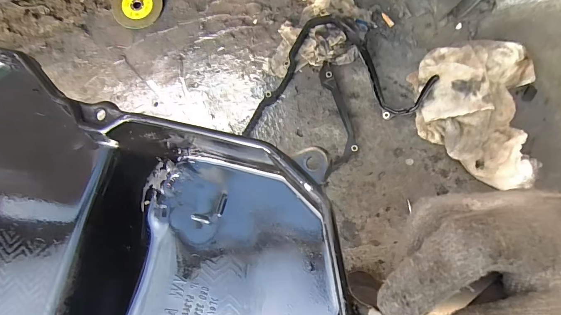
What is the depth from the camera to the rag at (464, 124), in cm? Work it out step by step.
Edges: (494, 40), (495, 188)
Real span parallel to the image plane ~ 24.3 cm
Span in pixels = sqrt((495 - 494)**2 + (188 - 40)**2) = 148 px
Focal length ~ 310 px
Distance from the camera = focal length * real span / span in pixels = 310 * 24.3 / 148 = 50.9 cm
